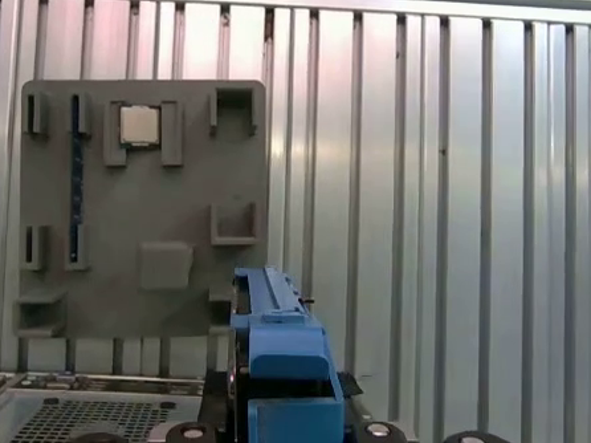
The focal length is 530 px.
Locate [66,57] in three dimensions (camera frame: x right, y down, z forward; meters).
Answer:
(-0.198, -0.142, 0.432)

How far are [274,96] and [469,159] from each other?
0.184 meters

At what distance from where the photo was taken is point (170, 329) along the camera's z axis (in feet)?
1.438

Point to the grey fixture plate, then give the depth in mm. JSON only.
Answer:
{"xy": [139, 214], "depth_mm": 432}

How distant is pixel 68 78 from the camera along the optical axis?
43.2 centimetres

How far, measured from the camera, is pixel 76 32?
43.4 centimetres

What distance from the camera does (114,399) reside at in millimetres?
374

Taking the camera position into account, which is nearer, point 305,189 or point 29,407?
point 29,407

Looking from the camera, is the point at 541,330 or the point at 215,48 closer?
the point at 215,48

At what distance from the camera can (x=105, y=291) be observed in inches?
16.83

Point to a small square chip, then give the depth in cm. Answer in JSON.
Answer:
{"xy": [137, 126], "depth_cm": 42.4}

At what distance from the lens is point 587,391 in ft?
1.648

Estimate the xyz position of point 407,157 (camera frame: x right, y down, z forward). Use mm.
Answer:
(99, -58, 478)

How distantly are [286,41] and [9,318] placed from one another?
1.114 ft

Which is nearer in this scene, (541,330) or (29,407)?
(29,407)

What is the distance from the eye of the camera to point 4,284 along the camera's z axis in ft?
1.389

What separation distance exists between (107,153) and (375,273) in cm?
25.2

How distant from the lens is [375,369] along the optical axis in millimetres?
472

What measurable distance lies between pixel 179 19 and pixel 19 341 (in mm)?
311
